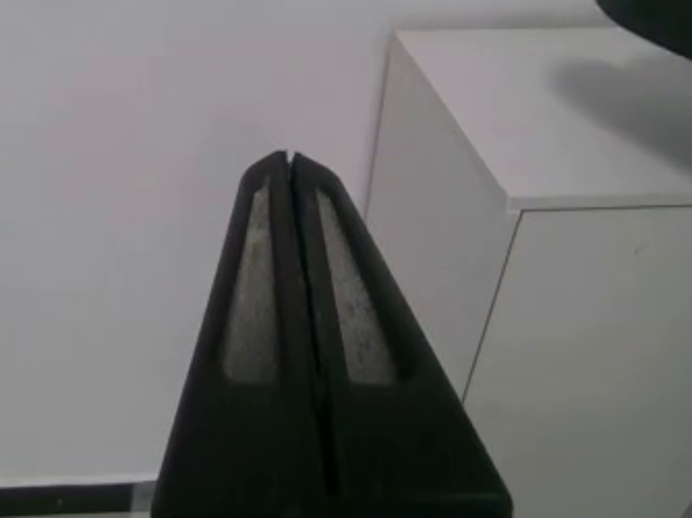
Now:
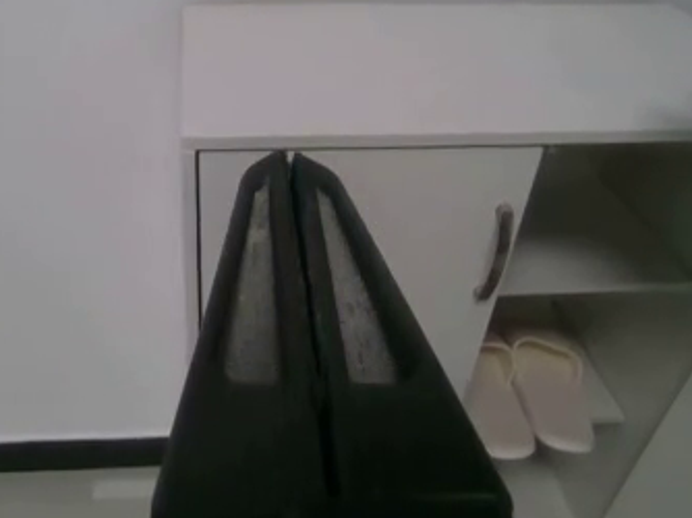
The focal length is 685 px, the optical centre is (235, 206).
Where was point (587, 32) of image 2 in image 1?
out of view
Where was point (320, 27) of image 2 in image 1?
[559, 54]
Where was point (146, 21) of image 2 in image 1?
[345, 46]
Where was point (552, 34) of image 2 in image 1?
out of view
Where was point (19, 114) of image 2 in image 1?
[194, 147]
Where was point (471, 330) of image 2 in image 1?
out of view
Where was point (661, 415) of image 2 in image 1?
out of view
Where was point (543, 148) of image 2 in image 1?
out of view
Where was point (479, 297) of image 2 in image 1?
out of view
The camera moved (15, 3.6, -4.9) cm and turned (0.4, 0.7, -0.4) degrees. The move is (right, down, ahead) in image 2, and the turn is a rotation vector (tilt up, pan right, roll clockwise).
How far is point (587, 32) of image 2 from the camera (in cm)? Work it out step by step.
In image 1: out of view, so can't triangulate
Estimated depth ≈ 51.6 cm
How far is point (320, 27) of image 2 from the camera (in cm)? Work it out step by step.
In image 1: (559, 54)
Lens distortion: small
Without the rotation = (559, 54) rotated by (-0.4, -0.7, 0.4) degrees = (549, 62)
Shift in x = 549 - 320 = 229 px
Pixels from centre = 549 - 235 = 314 px
Depth = (focal length × move right - pixels from centre × move ahead) / shift = (685 × 15 - 314 × (-4.9)) / 229 = (10275 - (-1538.6)) / 229 = 11813.6 / 229 = 51.6 cm
